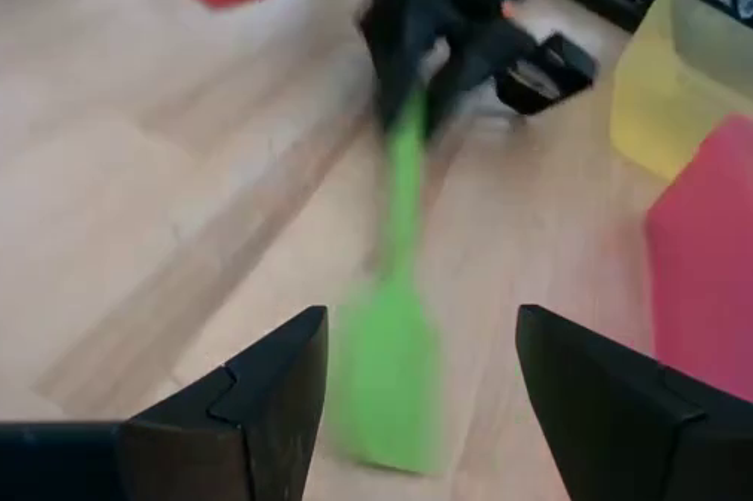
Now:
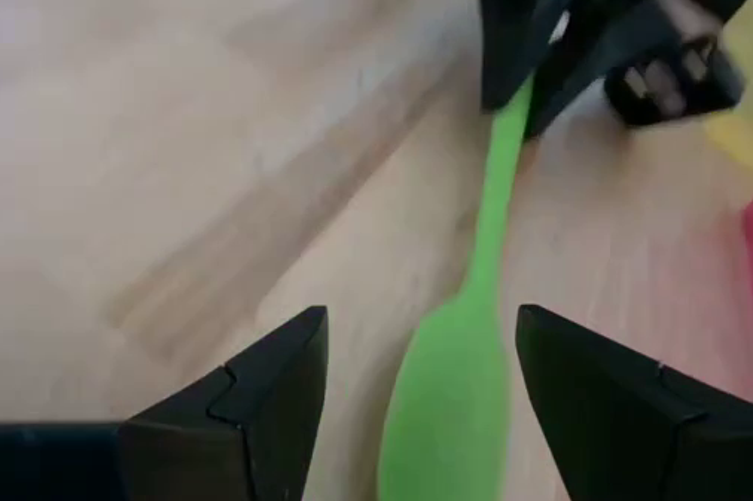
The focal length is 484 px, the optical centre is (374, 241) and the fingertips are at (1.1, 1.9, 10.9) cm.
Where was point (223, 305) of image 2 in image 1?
[145, 364]
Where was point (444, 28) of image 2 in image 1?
[352, 82]
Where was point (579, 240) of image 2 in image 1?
[487, 255]
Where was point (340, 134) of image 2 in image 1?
[254, 193]
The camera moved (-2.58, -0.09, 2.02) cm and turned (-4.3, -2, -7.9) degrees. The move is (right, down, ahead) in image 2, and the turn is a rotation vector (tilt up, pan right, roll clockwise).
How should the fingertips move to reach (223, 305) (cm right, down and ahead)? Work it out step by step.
Match in image 1: (145, 364)
Lens distortion: small
Without the rotation = (145, 364) rotated by (4.3, 2, 7.9) degrees = (156, 294)
Disparity in x = 156 - 223 = -67 px
Pixels from centre = 156 - 374 = -218 px
Depth = (focal length * move right - pixels from centre * move ahead) / disparity = (484 * (-2.58) - (-218) * 2.02) / (-67) = (-1248.72 - (-440.36)) / (-67) = -808.36 / (-67) = 12.1 cm
Right of the camera = (x - centre x) * depth / focal length = (223 - 374) * 12.1 / 484 = -3.8 cm
Down from the camera = (y - centre y) * depth / focal length = (305 - 241) * 12.1 / 484 = 1.6 cm
Offset = (right, down, depth) - fingertips = (-3.8, 1.6, 12.1) - (1.1, 1.9, 10.9) = (-4.9, -0.3, 1.2) cm
Between the fingers? maybe
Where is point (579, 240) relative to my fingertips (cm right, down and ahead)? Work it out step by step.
Match in image 1: (487, 255)
Lens distortion: small
Without the rotation = (487, 255) rotated by (4.3, 2, 7.9) degrees = (504, 235)
Disparity in x = 504 - 579 = -75 px
Pixels from centre = 504 - 374 = 130 px
Depth = (focal length * move right - pixels from centre * move ahead) / disparity = (484 * (-2.58) - 130 * 2.02) / (-75) = (-1248.72 - 262.6) / (-75) = -1511.32 / (-75) = 20.2 cm
Right of the camera = (x - centre x) * depth / focal length = (579 - 374) * 20.2 / 484 = 8.6 cm
Down from the camera = (y - centre y) * depth / focal length = (240 - 241) * 20.2 / 484 = 0.0 cm
Offset = (right, down, depth) - fingertips = (8.6, 0.0, 20.2) - (1.1, 1.9, 10.9) = (7.5, -1.9, 9.3) cm
Between the fingers? no
